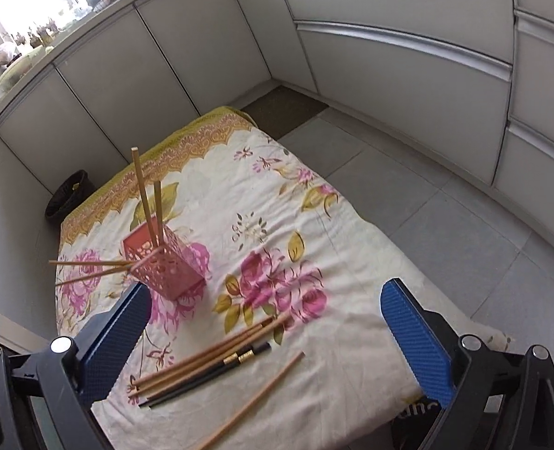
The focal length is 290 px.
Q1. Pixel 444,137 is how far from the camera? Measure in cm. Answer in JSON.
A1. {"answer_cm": 61.2}

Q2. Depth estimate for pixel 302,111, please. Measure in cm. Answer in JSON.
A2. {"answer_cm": 116.5}

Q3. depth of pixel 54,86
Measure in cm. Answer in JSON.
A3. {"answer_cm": 78.5}

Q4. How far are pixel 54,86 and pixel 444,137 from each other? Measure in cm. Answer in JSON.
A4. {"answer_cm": 136.8}

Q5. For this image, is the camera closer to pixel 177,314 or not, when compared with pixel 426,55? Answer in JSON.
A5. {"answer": true}

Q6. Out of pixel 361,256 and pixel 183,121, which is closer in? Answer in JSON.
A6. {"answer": "pixel 361,256"}

